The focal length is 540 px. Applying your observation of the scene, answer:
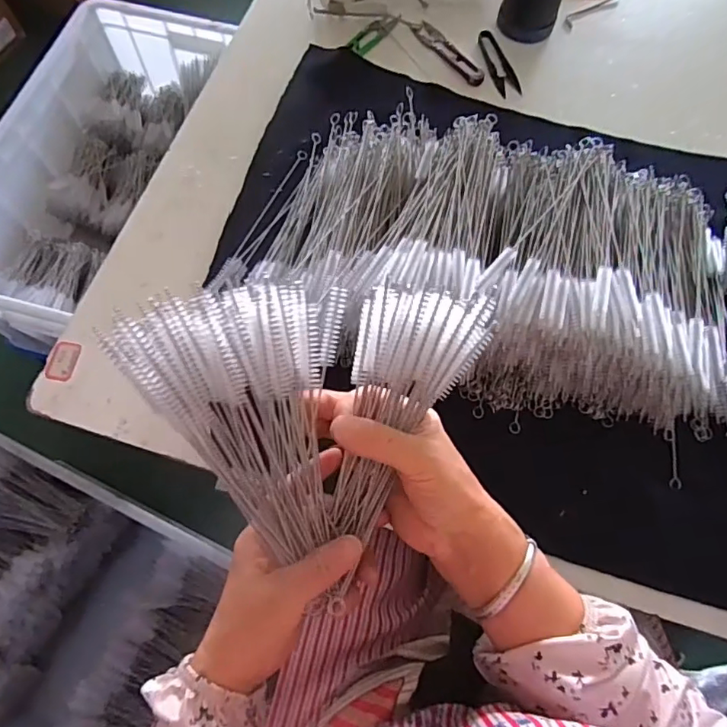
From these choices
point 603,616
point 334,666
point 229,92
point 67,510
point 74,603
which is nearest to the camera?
point 603,616

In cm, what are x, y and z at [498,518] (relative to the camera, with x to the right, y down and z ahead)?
(8.1, 9.3, 32.1)

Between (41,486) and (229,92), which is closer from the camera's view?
(229,92)

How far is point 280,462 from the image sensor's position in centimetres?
32.2

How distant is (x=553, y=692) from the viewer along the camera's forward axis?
0.301 metres

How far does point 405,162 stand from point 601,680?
1.400ft

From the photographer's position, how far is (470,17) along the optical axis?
0.664 meters

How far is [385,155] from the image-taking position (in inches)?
19.65

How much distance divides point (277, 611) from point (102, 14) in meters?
1.074

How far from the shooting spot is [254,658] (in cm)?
31.1

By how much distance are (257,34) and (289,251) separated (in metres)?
0.318

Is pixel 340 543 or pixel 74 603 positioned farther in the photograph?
pixel 74 603

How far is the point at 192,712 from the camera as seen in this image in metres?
0.301

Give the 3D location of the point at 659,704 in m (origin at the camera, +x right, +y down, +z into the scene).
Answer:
(0.166, 0.191, 0.300)

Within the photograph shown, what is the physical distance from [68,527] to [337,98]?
780mm

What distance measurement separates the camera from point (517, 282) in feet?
1.365

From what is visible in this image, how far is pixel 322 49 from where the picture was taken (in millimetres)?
631

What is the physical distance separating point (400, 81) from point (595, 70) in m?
0.235

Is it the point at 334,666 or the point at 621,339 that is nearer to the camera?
the point at 621,339

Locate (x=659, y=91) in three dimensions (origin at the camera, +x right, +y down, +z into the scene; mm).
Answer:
(345, -317, 623)

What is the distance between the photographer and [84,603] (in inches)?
39.79

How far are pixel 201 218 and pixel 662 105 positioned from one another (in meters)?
0.534

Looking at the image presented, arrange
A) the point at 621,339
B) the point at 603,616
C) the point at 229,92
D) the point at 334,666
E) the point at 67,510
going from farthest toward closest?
the point at 67,510
the point at 229,92
the point at 334,666
the point at 621,339
the point at 603,616
